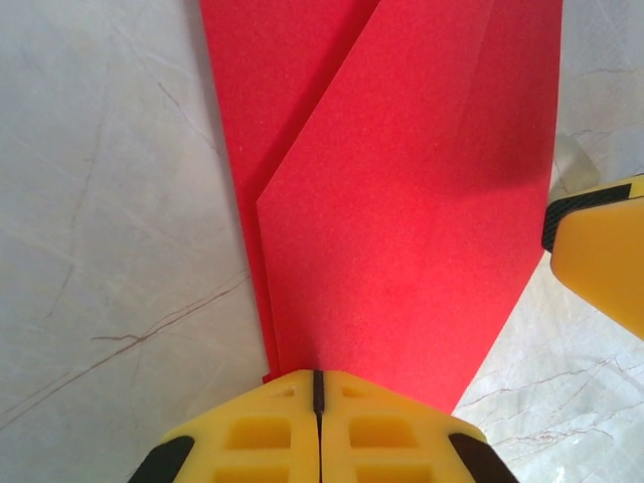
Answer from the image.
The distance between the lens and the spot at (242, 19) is 6.5 centimetres.
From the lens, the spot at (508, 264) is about 11.7 centimetres away.
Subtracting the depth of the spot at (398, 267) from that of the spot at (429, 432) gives -3.2 centimetres.
